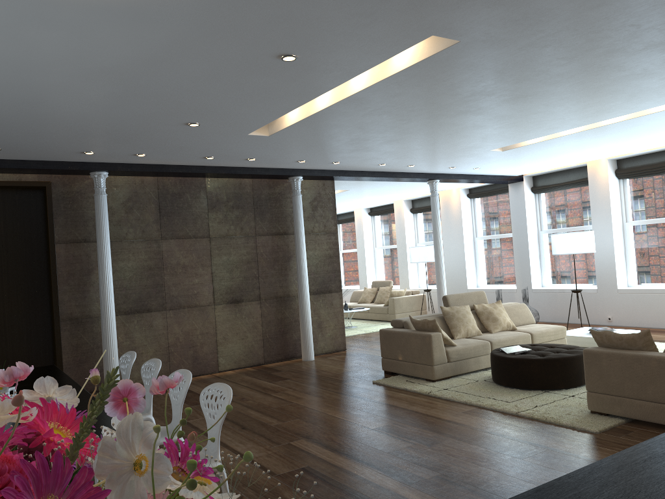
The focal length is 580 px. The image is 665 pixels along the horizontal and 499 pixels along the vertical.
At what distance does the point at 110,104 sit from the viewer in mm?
4953

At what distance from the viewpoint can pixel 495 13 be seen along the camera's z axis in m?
3.62

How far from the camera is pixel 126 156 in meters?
7.11

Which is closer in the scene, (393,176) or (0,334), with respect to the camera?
(0,334)

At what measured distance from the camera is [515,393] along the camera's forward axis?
19.6 feet

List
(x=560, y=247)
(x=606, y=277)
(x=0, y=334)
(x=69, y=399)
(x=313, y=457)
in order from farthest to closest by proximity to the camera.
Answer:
(x=606, y=277) > (x=560, y=247) > (x=0, y=334) > (x=313, y=457) > (x=69, y=399)

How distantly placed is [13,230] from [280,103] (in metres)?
4.32

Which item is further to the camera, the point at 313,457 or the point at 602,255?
the point at 602,255

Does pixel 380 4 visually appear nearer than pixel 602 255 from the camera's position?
Yes

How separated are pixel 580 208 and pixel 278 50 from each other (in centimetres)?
892

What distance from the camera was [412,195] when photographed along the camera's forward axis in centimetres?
1416

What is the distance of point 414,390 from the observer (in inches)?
253

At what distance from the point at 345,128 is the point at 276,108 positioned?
1.25 metres

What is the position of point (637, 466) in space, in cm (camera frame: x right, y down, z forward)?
(78, 55, 147)

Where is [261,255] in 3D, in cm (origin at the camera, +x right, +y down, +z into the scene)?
(-111, 10, 900)

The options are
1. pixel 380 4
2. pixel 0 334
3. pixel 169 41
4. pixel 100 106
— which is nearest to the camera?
pixel 380 4

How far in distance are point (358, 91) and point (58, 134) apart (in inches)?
122

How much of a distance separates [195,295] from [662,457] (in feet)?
24.4

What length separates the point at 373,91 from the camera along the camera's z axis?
16.8ft

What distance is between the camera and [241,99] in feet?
16.6

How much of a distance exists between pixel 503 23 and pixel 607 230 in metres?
7.71

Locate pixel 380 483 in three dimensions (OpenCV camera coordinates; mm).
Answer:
(322, 1578, 3882)

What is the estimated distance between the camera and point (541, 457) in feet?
13.6
